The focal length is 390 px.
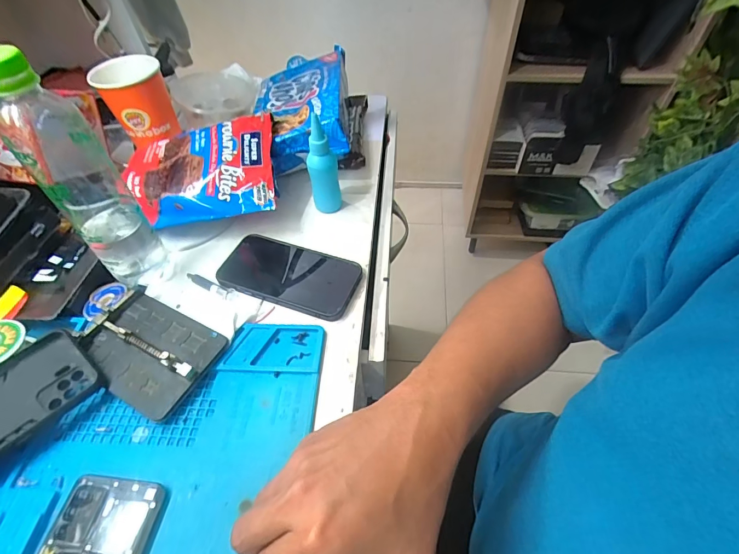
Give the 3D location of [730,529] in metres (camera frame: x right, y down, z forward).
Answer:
(0.170, 0.119, 0.183)

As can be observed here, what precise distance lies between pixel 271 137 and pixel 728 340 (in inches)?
18.48

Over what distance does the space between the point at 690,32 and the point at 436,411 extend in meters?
1.004

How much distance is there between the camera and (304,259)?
0.428 m

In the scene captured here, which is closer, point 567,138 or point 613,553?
point 613,553

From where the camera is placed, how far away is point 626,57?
34.56 inches

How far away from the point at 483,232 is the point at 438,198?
38.8 cm

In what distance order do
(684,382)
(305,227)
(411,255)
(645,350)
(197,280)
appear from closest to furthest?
1. (684,382)
2. (645,350)
3. (197,280)
4. (305,227)
5. (411,255)

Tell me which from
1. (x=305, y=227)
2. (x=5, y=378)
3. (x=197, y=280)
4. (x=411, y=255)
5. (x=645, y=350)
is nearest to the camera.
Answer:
(x=645, y=350)

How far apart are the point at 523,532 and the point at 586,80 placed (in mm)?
956

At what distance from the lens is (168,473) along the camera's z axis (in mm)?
304

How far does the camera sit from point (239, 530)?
0.229 m

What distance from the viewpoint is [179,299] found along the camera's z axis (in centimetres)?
42.4

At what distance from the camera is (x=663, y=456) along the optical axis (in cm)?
21.8

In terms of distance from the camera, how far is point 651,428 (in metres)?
0.225

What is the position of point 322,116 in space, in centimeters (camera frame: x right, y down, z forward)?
(-5.9, -19.9, 48.1)

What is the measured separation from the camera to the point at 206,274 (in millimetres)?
433

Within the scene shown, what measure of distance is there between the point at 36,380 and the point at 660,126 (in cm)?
114.6

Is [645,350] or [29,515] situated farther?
[29,515]

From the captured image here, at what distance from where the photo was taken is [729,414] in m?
0.185

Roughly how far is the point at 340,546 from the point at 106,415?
25.6cm

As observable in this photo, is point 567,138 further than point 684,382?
Yes

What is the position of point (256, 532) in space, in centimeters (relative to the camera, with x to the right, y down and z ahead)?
(-6.4, 14.5, 22.1)
